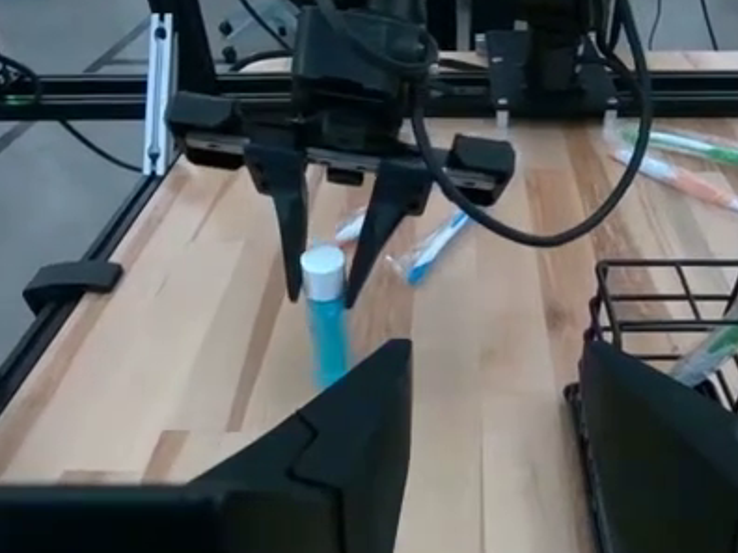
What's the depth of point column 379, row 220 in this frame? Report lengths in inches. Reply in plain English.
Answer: The camera sees point column 379, row 220 at a depth of 12.3 in.
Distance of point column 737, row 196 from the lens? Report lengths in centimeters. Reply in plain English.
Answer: Point column 737, row 196 is at a depth of 46.4 cm.
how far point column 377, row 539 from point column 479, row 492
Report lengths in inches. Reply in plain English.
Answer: Point column 377, row 539 and point column 479, row 492 sit about 9.6 in from each other.
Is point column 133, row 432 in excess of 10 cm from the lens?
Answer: Yes
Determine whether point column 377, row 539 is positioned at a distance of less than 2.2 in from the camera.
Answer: No
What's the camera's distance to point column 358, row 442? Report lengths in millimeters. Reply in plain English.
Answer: From the lens, point column 358, row 442 is about 69 mm away.
